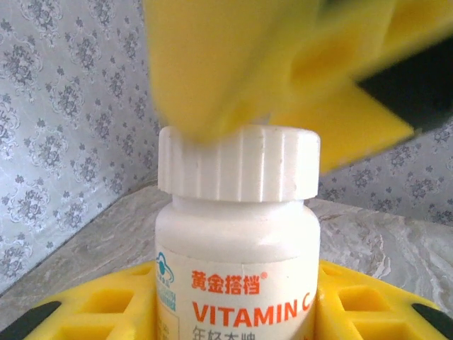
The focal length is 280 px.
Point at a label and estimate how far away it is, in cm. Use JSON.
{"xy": [209, 300], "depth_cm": 5.8}
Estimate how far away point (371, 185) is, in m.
0.619
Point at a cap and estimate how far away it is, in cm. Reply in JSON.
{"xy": [265, 163], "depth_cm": 5.5}
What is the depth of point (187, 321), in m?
0.061
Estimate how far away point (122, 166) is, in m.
0.603
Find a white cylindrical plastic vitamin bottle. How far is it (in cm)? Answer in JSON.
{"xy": [238, 233], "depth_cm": 5.7}
